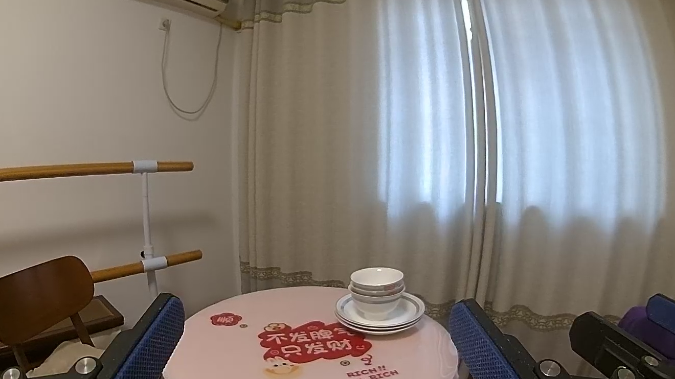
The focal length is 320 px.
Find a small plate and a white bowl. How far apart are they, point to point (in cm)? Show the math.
Small plate: pixel (409, 308), depth: about 69.8 cm
White bowl: pixel (369, 278), depth: about 69.3 cm
Offset across the image: about 12.6 cm
Depth offset = 69.8 - 69.3 = 0.5 cm
Total distance = sqrt(offset across the image^2 + depth offset^2) = sqrt(12.6^2 + 0.5^2) = 12.6 cm
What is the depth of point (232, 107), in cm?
219.7
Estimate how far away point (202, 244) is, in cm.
206.2
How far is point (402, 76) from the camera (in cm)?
137.4
